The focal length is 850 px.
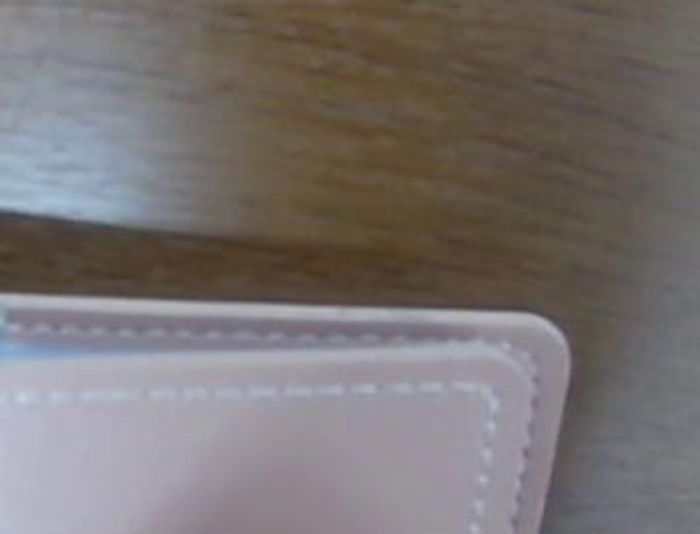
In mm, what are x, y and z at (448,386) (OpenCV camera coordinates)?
(9, 11, 75)

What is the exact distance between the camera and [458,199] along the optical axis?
81mm

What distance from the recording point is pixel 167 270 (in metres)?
0.083

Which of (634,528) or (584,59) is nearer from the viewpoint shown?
(584,59)

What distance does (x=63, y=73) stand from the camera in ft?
0.247

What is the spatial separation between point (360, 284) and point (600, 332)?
0.026 meters

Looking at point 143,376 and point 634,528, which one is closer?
point 143,376

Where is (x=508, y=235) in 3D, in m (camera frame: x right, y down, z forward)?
(0.015, -0.003, 0.082)

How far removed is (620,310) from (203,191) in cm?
4.4

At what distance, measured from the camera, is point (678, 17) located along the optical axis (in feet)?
0.244

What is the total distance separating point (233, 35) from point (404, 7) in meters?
0.016

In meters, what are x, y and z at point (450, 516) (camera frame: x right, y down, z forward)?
(0.010, 0.024, 0.080)

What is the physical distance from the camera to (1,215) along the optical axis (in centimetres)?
8.0

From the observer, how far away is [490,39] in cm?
7.5

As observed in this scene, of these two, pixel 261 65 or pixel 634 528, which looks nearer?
pixel 261 65

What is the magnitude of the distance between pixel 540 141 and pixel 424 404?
27 mm

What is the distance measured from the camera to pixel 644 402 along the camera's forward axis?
0.293 feet

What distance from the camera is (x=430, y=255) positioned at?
0.083 m

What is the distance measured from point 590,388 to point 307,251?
34 millimetres

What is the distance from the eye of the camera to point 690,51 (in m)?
0.076
